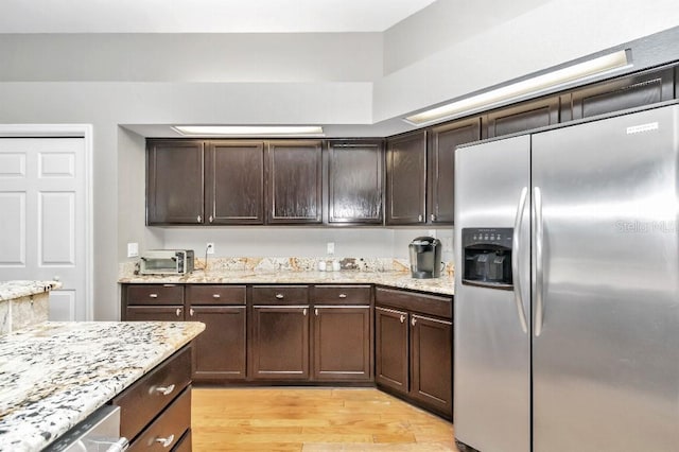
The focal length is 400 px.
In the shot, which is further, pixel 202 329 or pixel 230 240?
pixel 230 240

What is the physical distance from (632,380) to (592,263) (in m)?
0.50

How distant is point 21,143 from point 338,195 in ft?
8.88

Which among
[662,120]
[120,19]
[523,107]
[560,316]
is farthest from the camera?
[120,19]

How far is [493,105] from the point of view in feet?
8.95

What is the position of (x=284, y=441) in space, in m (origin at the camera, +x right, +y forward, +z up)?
(-0.35, 2.57, -1.38)

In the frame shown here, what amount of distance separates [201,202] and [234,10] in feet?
5.37

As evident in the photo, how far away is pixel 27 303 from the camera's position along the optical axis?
5.41ft

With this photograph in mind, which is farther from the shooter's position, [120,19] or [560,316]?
[120,19]

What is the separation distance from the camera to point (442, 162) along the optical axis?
125 inches

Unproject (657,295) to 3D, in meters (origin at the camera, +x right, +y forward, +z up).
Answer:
(1.28, 1.62, -0.28)

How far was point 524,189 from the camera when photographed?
2.09 m

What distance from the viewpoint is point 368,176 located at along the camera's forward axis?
145 inches

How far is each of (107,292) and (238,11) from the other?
2.52 m

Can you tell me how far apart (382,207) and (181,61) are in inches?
87.3

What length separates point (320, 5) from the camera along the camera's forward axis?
3088 mm

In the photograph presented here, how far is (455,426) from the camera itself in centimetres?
245

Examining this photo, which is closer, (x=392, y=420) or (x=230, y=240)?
(x=392, y=420)

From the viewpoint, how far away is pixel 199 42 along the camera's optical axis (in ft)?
11.7

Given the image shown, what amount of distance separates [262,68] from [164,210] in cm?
157

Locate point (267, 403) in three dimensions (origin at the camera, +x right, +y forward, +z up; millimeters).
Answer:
(-556, 3117, -1380)

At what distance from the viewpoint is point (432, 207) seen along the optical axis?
326 cm

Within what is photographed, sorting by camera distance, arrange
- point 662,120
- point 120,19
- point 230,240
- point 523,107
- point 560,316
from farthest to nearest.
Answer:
1. point 230,240
2. point 120,19
3. point 523,107
4. point 560,316
5. point 662,120
